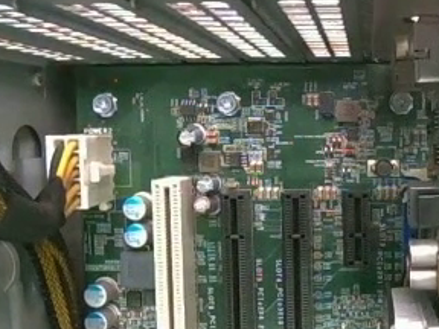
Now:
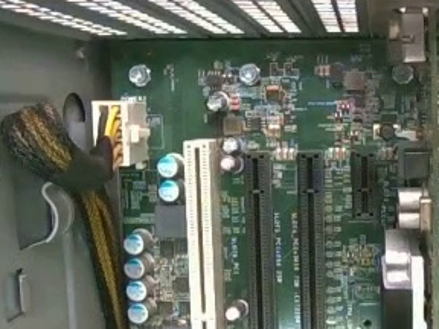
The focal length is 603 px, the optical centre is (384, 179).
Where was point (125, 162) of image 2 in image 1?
[83, 204]
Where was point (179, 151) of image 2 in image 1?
[147, 190]
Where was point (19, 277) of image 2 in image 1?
out of view
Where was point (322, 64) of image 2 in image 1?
[310, 93]
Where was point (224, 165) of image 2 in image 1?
[198, 206]
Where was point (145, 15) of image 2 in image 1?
[96, 38]
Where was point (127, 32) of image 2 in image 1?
[85, 57]
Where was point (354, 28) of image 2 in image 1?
[345, 52]
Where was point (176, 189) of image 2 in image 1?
[143, 233]
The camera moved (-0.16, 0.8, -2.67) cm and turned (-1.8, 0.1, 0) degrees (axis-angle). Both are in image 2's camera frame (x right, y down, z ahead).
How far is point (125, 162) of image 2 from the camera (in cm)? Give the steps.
Match in image 1: (83, 204)
Lens distortion: small
With the camera's turn undone = (83, 204) rotated by (1.8, -0.1, 0) degrees = (82, 185)
Parallax in x = 82 - 125 = -43 px
Pixels from centre = 82 - 384 = -302 px
Depth = (focal length · move right - pixels from centre · move ahead) / parallax = (603 · (-0.16) - (-302) · (-2.67)) / (-43) = (-96.48 - 806.34) / (-43) = -902.82 / (-43) = 21.0 cm
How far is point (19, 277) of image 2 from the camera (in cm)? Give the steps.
Match in image 1: out of view, so can't triangulate
Estimated depth ≈ 17.8 cm
